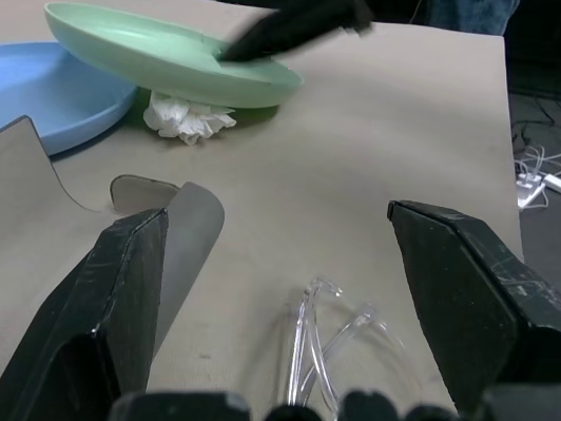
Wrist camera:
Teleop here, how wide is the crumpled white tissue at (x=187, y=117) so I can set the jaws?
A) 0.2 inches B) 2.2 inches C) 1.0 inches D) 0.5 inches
C) 1.0 inches
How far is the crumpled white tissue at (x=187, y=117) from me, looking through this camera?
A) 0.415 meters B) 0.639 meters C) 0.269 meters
C) 0.269 meters
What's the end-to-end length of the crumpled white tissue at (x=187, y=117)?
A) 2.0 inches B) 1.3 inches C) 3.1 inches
A) 2.0 inches
